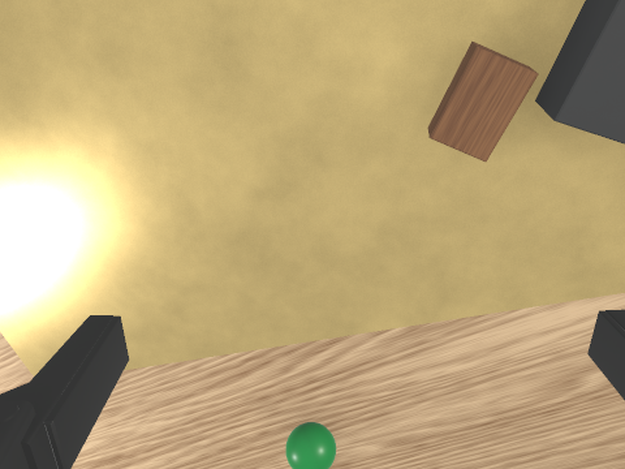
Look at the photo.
Of the block at (481, 102) and the ball at (310, 447), the one sitting further away is the ball.
Measured point to point, the block at (481, 102) and the ball at (310, 447) are 29.3 cm apart.
Seen from the camera, of the point at (607, 450) and the point at (555, 98) the further one is the point at (607, 450).
